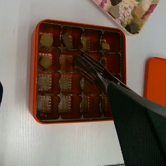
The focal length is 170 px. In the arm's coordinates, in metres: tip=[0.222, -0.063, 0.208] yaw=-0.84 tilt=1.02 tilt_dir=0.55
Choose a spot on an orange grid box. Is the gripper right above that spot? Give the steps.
Orange grid box: at (36, 70)
Where the gripper would land: (29, 87)
Offset right in the image ~ 0.006 m
Offset up in the image ~ 0.028 m
Image right, in the arm's axes = (cos(yaw), sin(yaw)) = (cos(-0.84), sin(-0.84)) = (0.667, -0.745)
Image up, in the arm's axes = (-sin(yaw), cos(yaw)) = (0.745, 0.667)
Move = offset right * image right + offset up * image up = 0.006 * (0.667, -0.745) + 0.028 * (0.745, 0.667) = (0.025, 0.014) m
New position = tip + move = (0.222, -0.063) + (0.025, 0.014) = (0.247, -0.049) m
Distance to move = sqrt(0.025**2 + 0.014**2) = 0.029 m
Lined up (within 0.02 m)? 0.029 >= 0.02, so no
